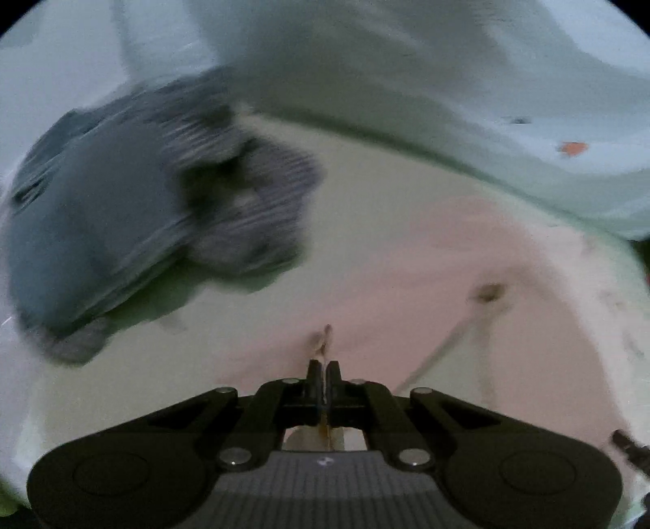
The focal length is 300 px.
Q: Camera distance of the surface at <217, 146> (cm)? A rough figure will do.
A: 29 centimetres
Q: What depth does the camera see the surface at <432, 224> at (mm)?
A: 365 millimetres
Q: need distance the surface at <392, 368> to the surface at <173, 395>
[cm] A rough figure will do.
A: 18 centimetres
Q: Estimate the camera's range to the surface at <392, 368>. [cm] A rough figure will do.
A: 24 centimetres
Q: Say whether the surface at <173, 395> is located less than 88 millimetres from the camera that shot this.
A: no
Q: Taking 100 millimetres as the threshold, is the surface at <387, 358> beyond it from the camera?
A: yes
